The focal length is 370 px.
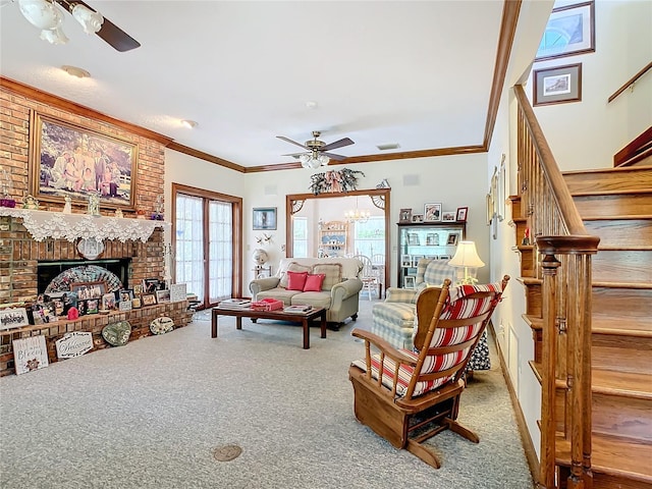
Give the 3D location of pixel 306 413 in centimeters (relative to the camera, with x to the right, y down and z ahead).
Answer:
(-14, 117, 255)

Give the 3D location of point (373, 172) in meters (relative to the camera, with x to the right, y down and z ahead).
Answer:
(0.87, -1.32, 6.73)

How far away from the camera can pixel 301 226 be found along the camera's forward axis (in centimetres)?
1026

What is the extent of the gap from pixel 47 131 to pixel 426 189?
5.36m

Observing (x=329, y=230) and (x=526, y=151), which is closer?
(x=526, y=151)

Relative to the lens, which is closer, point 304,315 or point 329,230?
point 304,315

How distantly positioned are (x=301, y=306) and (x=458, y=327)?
2962mm

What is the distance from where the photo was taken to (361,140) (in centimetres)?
566

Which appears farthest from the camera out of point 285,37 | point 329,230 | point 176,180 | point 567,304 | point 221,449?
point 329,230

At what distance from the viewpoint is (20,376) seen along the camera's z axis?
3262 millimetres

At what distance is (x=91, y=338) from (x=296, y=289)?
102 inches

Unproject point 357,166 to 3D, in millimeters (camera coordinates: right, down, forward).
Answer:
(580, -1455, 6836)

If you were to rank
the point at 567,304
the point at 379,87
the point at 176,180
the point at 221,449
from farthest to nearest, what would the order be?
the point at 176,180 > the point at 379,87 > the point at 221,449 > the point at 567,304

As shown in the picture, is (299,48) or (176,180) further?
(176,180)

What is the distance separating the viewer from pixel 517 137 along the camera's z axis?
269cm

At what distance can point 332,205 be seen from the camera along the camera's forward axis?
10570 millimetres

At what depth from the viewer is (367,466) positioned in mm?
1945

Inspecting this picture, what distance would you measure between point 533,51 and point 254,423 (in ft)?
10.1

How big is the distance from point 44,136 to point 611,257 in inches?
204

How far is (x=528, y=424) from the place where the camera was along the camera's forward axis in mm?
2123

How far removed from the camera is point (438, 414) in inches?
91.4

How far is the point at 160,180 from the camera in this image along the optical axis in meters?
5.46

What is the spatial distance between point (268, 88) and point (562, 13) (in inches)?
124
